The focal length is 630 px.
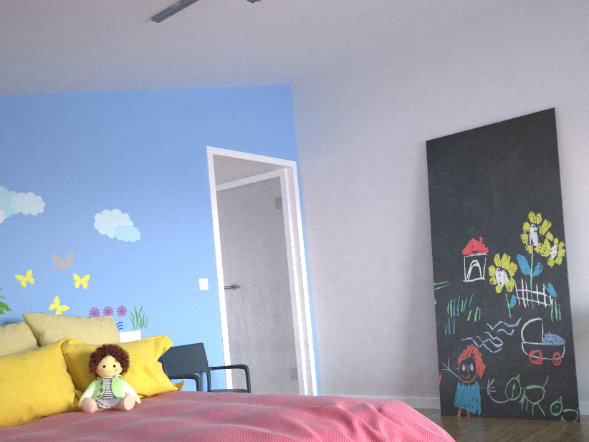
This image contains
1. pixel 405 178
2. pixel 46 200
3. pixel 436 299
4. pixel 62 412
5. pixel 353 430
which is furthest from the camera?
pixel 405 178

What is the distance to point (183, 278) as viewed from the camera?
4496mm

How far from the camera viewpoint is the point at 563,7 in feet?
13.8

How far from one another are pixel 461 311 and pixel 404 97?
5.63 feet

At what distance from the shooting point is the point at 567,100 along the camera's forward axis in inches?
164

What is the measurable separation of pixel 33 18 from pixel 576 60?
324 cm

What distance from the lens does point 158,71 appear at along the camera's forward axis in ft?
13.3

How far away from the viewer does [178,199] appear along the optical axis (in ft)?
15.0

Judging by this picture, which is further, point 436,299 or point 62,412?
point 436,299

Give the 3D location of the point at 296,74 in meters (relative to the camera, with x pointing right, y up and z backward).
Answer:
(0.02, 1.20, -5.29)

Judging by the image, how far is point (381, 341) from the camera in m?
5.01

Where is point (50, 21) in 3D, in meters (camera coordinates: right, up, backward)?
(-1.01, 0.83, -2.74)

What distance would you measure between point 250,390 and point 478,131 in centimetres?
241

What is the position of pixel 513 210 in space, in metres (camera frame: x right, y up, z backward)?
(1.48, 0.07, -4.27)

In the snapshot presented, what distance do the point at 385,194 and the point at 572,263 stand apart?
1539 mm

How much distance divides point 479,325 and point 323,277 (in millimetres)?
1542

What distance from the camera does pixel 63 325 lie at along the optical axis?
343 cm

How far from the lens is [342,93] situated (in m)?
5.38

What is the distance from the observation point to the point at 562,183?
4.15 meters

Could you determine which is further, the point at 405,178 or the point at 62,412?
the point at 405,178

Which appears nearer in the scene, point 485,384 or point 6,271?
point 6,271

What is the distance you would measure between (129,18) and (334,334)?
3212 mm

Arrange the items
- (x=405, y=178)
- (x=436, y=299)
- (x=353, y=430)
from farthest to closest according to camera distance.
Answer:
1. (x=405, y=178)
2. (x=436, y=299)
3. (x=353, y=430)
